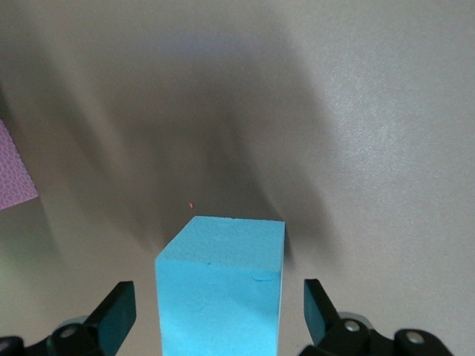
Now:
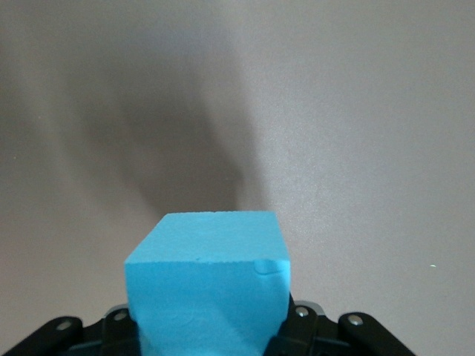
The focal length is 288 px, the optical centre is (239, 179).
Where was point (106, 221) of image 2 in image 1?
[154, 43]
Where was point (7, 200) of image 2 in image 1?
[32, 47]
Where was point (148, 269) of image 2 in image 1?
moved
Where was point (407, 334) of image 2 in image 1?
out of view
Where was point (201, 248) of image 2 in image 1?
moved
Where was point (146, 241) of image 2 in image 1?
moved
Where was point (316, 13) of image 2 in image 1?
out of view
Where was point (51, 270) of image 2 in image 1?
[101, 134]
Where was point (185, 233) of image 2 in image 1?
moved
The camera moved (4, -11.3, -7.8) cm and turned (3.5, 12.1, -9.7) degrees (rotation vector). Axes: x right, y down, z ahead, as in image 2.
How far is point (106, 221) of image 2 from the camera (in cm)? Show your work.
In image 1: (154, 43)
Lens distortion: small
Corrected for the turn = (154, 43) rotated by (-3.5, -12.1, 9.7) degrees = (111, 36)
Shift in y = 36 - 221 = -185 px
Pixels from centre = 36 - 179 = -143 px
Depth = (focal length × move down - pixels from centre × move ahead) / shift = (288 × (-11.3) - (-143) × (-7.8)) / (-185) = (-3254.4 - 1115.4) / (-185) = -4369.8 / (-185) = 23.6 cm
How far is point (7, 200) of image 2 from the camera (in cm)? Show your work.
In image 1: (32, 47)
Lens distortion: small
Corrected for the turn = (32, 47) rotated by (-3.5, -12.1, 9.7) degrees = (-38, 2)
Shift in y = 2 - 200 = -198 px
Pixels from centre = 2 - 179 = -177 px
Depth = (focal length × move down - pixels from centre × move ahead) / shift = (288 × (-11.3) - (-177) × (-7.8)) / (-198) = (-3254.4 - 1380.6) / (-198) = -4635 / (-198) = 23.4 cm
